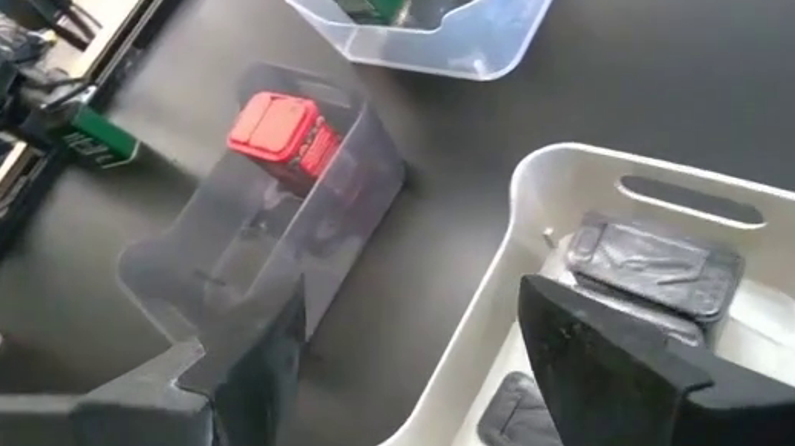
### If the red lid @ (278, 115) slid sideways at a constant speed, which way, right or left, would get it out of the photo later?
right

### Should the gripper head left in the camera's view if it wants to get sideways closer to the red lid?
yes

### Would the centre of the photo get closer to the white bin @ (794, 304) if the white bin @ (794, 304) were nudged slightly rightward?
no

